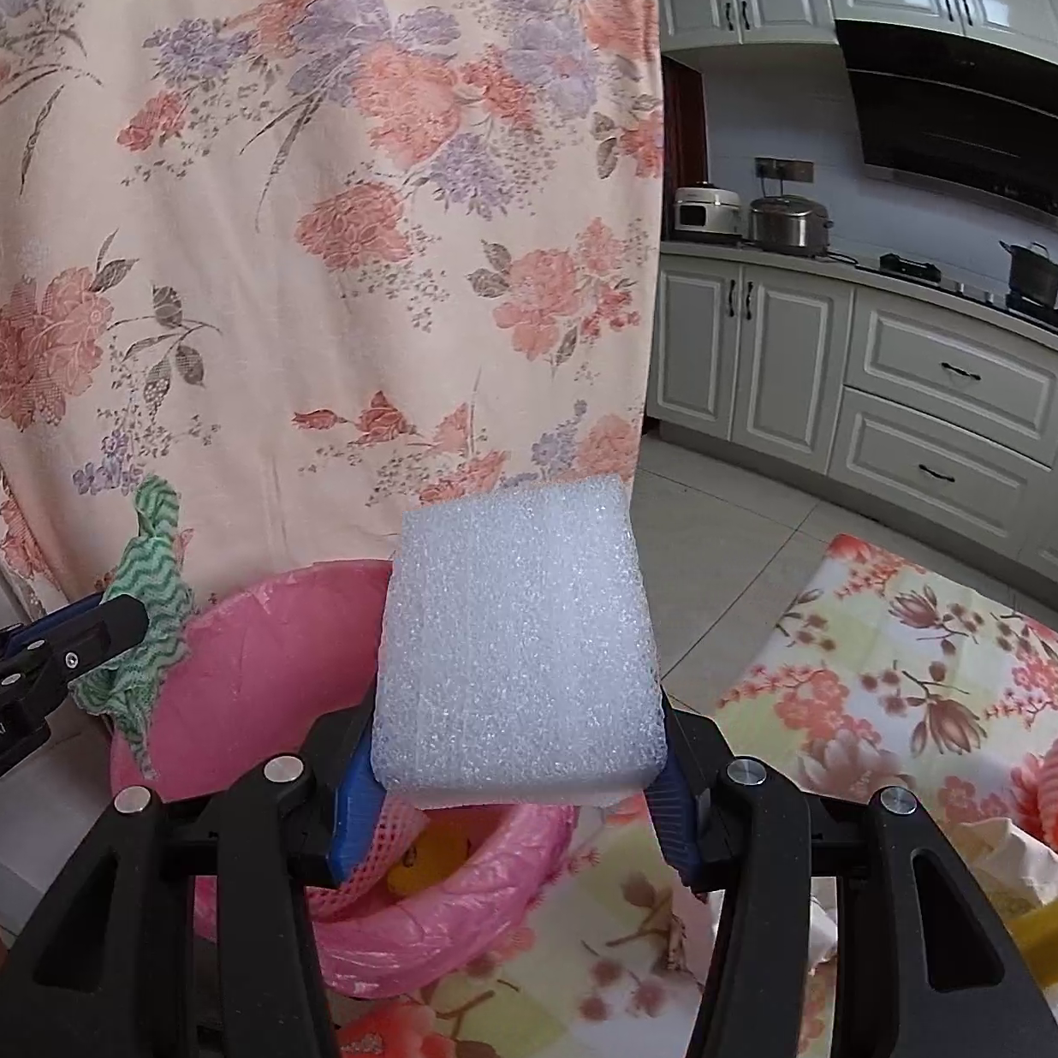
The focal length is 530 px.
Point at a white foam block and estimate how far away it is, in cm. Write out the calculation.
Pixel: (517, 668)
Edges: (379, 665), (651, 635)
Size in the image = sqrt((651 - 379)**2 + (665 - 635)**2) = 274 px
True size ~ 5.2 cm
Depth = focal length * true size / size in the image = 530 * 5.2 / 274 = 10.1 cm
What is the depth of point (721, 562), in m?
1.388
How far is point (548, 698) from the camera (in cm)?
9.1
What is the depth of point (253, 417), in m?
0.344
